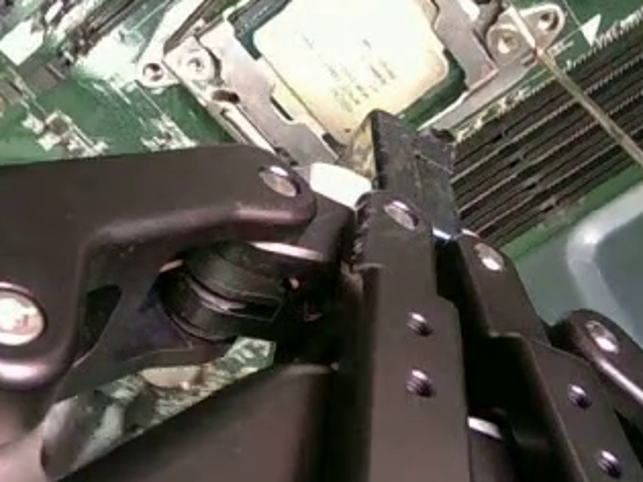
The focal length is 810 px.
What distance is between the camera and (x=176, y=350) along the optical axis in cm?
10.8

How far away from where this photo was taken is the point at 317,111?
8.74 inches

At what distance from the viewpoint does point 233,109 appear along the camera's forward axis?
22.3 centimetres

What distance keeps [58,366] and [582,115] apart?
0.641 feet

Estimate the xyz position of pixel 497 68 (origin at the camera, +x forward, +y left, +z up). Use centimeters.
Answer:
(21.8, -4.8, 4.7)

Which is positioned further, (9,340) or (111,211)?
(111,211)

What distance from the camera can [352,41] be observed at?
0.211 metres

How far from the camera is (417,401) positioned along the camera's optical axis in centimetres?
8.2

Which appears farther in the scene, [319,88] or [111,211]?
[319,88]

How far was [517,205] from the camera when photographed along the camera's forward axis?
9.73 inches

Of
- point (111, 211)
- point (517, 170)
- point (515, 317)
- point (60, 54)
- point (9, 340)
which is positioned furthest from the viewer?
point (517, 170)

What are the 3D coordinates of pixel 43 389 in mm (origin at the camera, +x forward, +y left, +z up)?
(70, 24, -13)

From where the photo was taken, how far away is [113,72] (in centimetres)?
22.2

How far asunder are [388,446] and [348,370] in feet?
0.045

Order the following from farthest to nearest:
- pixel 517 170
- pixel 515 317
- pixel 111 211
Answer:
1. pixel 517 170
2. pixel 515 317
3. pixel 111 211

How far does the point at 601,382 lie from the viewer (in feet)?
0.364

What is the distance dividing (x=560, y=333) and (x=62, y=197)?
0.238 ft

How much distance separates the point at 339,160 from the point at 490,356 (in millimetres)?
132

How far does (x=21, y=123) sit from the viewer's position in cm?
22.9

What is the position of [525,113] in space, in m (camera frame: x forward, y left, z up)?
(0.229, -0.058, 0.037)

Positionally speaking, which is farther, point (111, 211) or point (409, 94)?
point (409, 94)

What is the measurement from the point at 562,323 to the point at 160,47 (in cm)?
14.1

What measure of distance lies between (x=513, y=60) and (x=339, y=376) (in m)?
0.158
